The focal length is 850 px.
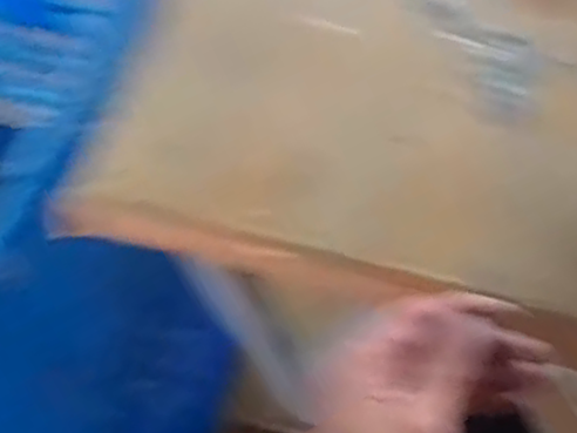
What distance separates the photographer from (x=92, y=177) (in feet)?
1.874

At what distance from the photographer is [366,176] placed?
0.569 m

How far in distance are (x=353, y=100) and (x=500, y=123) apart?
0.105m

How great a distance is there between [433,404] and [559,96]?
232mm

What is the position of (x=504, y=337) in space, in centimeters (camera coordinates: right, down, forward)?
(10.4, 5.8, 40.1)

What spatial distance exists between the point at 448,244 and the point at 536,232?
0.058m

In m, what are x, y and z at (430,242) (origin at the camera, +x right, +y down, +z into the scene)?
(0.090, 0.016, 0.529)

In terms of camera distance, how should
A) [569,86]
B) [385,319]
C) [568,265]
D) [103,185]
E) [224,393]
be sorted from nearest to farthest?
[385,319] < [568,265] < [569,86] < [103,185] < [224,393]

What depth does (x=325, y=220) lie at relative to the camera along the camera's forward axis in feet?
1.859

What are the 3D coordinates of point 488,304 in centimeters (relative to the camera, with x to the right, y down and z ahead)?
(9.7, 4.3, 40.3)

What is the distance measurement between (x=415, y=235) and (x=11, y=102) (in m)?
0.711

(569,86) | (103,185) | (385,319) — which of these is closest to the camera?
(385,319)

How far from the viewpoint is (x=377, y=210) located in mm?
557

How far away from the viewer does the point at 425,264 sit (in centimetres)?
52.2

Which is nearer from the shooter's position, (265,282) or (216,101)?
(265,282)

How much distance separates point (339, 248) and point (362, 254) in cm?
1.7

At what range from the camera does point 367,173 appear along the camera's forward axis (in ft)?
1.869

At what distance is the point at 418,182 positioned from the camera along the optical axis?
0.551 meters

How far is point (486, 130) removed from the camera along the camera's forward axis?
1.768ft

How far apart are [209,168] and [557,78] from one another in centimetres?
24.0

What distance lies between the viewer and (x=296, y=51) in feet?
1.957

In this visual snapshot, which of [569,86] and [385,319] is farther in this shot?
[569,86]

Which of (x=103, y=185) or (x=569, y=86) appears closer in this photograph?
(x=569, y=86)
